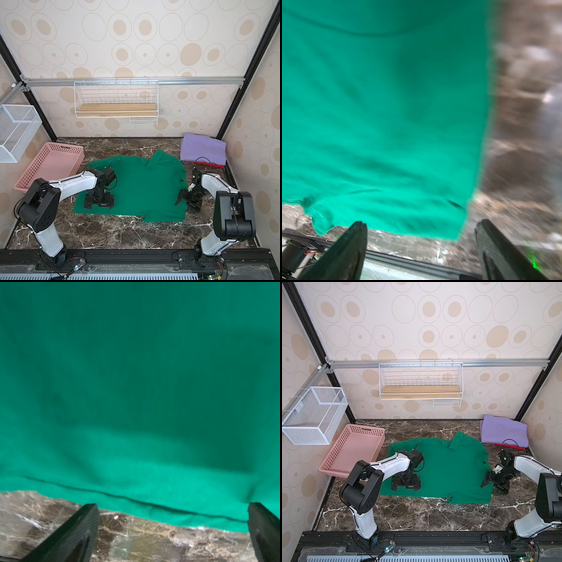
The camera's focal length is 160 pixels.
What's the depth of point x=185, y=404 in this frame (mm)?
70

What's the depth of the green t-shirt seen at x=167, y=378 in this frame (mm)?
67

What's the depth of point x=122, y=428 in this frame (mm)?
87

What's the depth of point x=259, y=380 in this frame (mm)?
56

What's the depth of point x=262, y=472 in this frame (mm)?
75

